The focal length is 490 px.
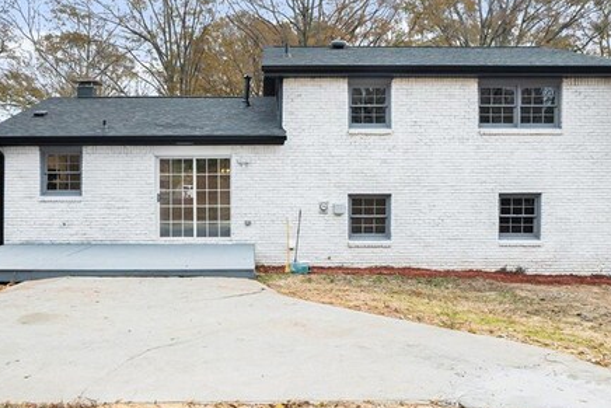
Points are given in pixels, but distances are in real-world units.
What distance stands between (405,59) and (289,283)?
610cm

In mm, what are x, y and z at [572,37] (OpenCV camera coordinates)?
(13593, -8545, 25702)

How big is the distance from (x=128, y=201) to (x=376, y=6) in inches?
678

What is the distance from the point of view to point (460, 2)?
24.3 meters

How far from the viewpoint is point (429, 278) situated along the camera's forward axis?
11.0 meters

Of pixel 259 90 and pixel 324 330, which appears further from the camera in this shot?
pixel 259 90

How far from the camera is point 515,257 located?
11.8 meters

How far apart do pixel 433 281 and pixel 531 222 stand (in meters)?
3.16

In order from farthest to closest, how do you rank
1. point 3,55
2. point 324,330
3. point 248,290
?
point 3,55
point 248,290
point 324,330

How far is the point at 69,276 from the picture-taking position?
8819 mm

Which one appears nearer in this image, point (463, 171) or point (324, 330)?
point (324, 330)

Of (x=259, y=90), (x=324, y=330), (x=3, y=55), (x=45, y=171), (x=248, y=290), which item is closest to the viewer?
(x=324, y=330)

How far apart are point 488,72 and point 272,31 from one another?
14.6 m

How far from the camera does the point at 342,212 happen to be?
11.5 m

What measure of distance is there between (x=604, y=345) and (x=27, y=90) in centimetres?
2457

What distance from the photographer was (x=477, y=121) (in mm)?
11674

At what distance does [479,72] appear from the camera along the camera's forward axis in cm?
1142

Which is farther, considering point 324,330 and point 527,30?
point 527,30

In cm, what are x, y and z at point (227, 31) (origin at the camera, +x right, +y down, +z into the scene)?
(-389, -858, 2416)

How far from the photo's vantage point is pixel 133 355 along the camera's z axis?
5.03m

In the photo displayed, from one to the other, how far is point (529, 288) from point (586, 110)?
14.9 ft

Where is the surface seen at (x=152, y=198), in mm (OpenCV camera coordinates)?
(-3578, -137, 11347)

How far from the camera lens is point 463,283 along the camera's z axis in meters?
10.6
